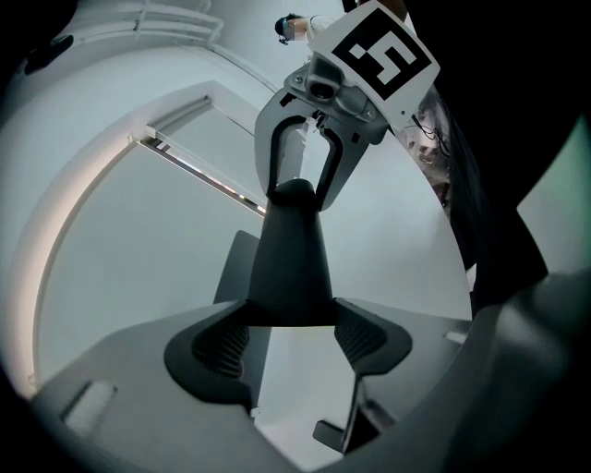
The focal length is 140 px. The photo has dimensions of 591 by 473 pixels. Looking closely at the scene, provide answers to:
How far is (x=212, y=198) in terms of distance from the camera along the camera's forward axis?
27.93 inches

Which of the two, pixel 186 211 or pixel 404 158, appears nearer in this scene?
pixel 404 158

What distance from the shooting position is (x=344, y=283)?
39.9 centimetres

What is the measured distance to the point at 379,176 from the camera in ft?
1.55

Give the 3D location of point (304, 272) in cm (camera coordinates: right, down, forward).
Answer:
(0.6, 2.3, 8.7)

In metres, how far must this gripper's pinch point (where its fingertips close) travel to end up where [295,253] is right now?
0.04

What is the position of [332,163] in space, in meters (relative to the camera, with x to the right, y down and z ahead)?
(0.038, -0.071, 0.127)

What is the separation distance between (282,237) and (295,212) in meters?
0.03

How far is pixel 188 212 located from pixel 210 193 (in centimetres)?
17.4

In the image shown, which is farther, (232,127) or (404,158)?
(232,127)

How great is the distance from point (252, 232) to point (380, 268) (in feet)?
2.30

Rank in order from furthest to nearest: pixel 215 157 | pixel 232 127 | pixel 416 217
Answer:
1. pixel 232 127
2. pixel 215 157
3. pixel 416 217

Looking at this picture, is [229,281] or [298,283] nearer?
[298,283]

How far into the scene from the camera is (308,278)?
0.09m

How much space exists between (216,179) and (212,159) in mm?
156

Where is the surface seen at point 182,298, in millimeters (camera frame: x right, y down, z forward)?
(-475, 269, 468)

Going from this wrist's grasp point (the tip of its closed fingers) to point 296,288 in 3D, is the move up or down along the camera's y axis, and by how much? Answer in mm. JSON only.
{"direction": "up", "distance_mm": 22}

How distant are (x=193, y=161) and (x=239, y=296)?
0.93m

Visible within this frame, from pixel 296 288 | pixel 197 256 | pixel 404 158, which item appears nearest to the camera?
pixel 296 288

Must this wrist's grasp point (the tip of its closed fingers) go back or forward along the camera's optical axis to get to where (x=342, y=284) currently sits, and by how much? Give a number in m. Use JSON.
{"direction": "forward", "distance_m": 0.296}

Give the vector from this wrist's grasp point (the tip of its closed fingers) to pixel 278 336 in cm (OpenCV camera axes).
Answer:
(-7.1, 34.3, 36.5)

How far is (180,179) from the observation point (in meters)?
0.60

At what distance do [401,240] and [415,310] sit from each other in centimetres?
18.3

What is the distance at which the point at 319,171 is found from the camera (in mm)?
821

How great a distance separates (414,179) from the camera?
358 mm

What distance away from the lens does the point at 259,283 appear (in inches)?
3.41

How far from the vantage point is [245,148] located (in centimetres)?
112.6
